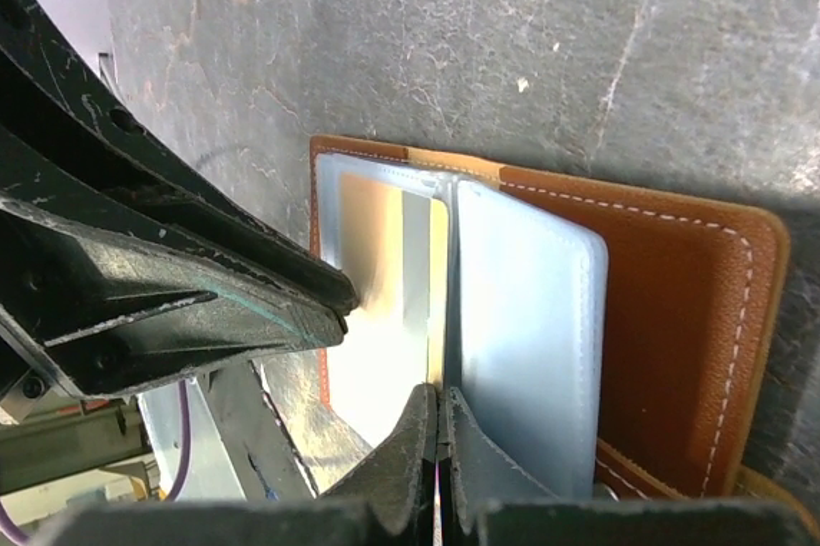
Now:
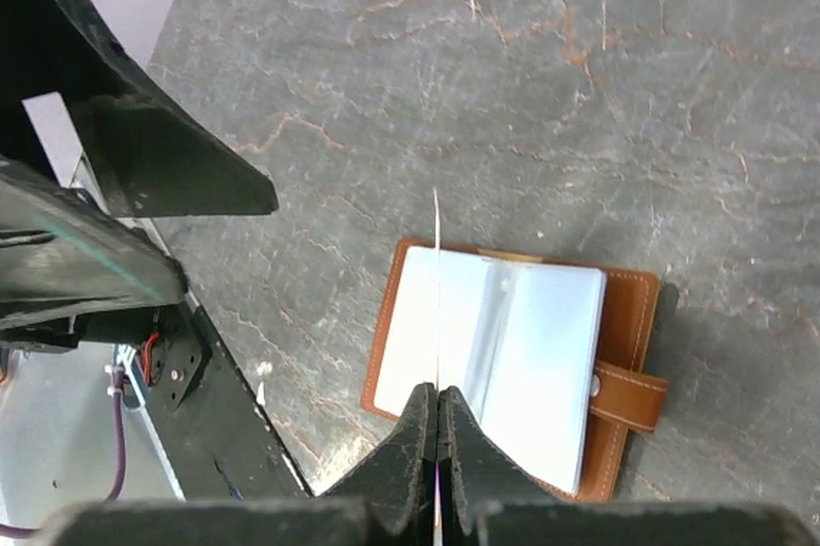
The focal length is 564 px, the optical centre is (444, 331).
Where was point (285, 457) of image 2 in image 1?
[298, 462]
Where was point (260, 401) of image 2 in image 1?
[265, 388]
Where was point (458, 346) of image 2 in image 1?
[416, 343]
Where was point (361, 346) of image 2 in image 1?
hidden
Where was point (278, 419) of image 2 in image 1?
[284, 413]
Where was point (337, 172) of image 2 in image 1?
[251, 47]
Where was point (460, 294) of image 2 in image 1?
[403, 244]
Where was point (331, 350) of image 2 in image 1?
hidden
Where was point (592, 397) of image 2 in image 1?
hidden
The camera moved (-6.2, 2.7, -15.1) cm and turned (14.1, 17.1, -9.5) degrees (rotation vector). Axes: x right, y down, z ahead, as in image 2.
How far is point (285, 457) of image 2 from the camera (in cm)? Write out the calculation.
Same point in image 1: (298, 462)
Lens distortion: small
With the camera's turn undone = (298, 462) rotated by (-14.1, -17.1, 9.5) degrees = (31, 604)
Disparity in x = 31 - 285 = -254 px
Pixels from centre = 31 - 444 = -413 px
Depth = (focal length * move right - pixels from centre * move ahead) / disparity = (564 * (-6.2) - (-413) * (-15.1)) / (-254) = (-3496.8 - 6236.3) / (-254) = -9733.1 / (-254) = 38.3 cm
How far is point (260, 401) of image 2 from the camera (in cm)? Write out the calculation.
Same point in image 1: (265, 388)
Lens distortion: small
With the camera's turn undone = (265, 388) rotated by (-14.1, -17.1, 9.5) degrees = (13, 503)
Disparity in x = 13 - 260 = -247 px
Pixels from centre = 13 - 444 = -431 px
Depth = (focal length * move right - pixels from centre * move ahead) / disparity = (564 * (-6.2) - (-431) * (-15.1)) / (-247) = (-3496.8 - 6508.1) / (-247) = -10004.9 / (-247) = 40.5 cm
